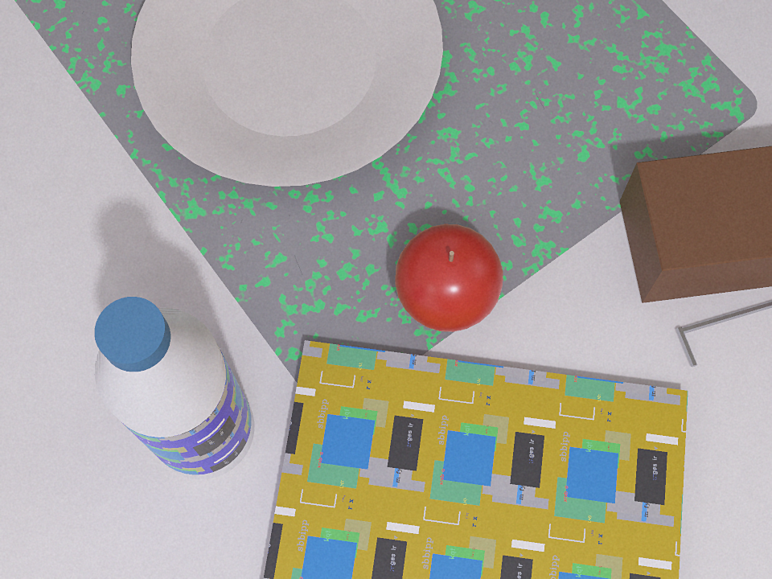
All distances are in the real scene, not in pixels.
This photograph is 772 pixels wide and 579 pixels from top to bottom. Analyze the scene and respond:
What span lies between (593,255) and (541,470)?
0.464 ft

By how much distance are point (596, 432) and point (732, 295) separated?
0.414ft

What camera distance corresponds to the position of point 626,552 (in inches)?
23.89

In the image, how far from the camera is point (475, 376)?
2.106 ft

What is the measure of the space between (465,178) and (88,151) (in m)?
0.242

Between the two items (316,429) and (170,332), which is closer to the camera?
(170,332)

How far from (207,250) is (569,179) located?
0.231 meters

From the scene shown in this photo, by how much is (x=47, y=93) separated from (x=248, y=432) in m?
0.273

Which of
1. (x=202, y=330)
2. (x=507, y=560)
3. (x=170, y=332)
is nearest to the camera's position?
(x=170, y=332)

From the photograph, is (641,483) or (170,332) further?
(641,483)

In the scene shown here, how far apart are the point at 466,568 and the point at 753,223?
25.2 centimetres

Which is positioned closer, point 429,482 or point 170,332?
point 170,332

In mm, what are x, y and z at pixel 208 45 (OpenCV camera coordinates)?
(-117, -161, 730)

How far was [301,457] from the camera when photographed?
2.057 ft

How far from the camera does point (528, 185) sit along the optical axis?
2.285 feet

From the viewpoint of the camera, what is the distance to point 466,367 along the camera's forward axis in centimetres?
64.4

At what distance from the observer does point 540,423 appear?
63.2cm

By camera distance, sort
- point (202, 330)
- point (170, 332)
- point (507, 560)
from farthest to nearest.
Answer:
point (507, 560) → point (202, 330) → point (170, 332)

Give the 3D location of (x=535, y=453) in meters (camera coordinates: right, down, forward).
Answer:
(0.085, 0.093, 0.626)

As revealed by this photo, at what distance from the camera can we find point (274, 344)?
0.663 metres

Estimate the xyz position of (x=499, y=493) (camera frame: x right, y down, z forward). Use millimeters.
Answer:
(64, 114, 619)

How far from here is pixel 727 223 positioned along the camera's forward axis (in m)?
0.626

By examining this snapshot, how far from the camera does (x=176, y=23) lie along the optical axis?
28.59 inches
